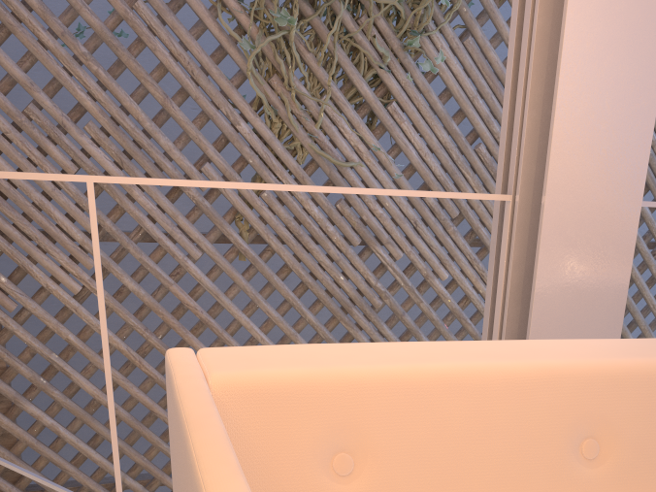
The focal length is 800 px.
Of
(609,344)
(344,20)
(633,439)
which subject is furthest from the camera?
(344,20)

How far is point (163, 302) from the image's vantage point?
3.98 metres

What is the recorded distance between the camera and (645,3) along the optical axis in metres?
1.12

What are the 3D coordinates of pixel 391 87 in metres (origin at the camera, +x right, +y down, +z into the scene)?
(0.20, -0.45, 2.72)

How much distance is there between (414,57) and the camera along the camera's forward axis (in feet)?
9.19

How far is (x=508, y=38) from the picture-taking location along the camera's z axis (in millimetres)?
2838

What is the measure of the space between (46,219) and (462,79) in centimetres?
133

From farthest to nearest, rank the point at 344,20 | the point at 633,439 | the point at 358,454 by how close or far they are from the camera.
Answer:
1. the point at 344,20
2. the point at 633,439
3. the point at 358,454

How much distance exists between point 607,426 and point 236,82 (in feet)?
6.72

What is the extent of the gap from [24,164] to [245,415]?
6.24ft

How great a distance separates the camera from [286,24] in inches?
101

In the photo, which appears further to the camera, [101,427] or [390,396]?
[101,427]

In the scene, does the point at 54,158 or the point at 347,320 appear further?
the point at 347,320

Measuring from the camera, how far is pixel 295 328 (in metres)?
2.74

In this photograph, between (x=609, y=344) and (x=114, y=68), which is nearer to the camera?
(x=609, y=344)

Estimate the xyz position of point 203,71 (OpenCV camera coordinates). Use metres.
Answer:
(-0.34, -0.46, 2.59)

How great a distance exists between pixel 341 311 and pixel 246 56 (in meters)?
0.77

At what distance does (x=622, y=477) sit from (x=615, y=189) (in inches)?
20.3

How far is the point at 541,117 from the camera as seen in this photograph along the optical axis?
119 centimetres

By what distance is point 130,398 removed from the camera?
2572 millimetres

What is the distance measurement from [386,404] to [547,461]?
0.54 feet

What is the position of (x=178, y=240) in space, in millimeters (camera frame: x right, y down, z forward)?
(-439, -4, 2532)

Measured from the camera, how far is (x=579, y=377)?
2.41 ft
